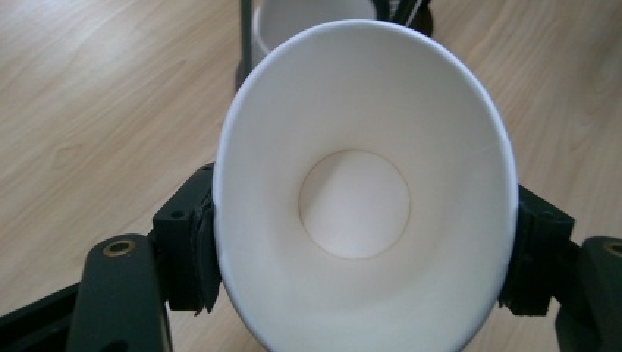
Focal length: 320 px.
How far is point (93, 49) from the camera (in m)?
0.232
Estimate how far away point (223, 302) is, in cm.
18.0
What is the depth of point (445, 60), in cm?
8.0
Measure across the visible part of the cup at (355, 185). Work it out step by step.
Real size ≈ 7.1 cm
Edges: (214, 185), (517, 185)
Apparent size = 517 - 214 = 303 px
